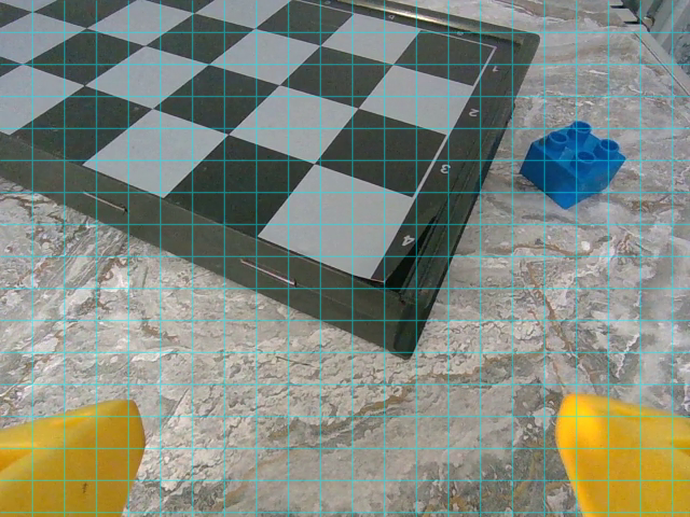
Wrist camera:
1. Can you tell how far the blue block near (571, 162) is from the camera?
19.8 centimeters
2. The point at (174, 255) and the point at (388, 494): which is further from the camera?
the point at (174, 255)
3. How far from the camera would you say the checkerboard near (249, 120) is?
17.6 centimeters
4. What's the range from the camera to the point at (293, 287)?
15.6 centimeters
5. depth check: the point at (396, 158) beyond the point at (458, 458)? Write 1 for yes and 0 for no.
1
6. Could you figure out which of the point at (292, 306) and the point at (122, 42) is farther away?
the point at (122, 42)
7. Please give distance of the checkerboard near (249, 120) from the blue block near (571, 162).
14.9 centimeters
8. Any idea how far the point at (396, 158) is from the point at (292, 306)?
7.1 centimeters
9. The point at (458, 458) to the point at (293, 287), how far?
8.1 centimeters
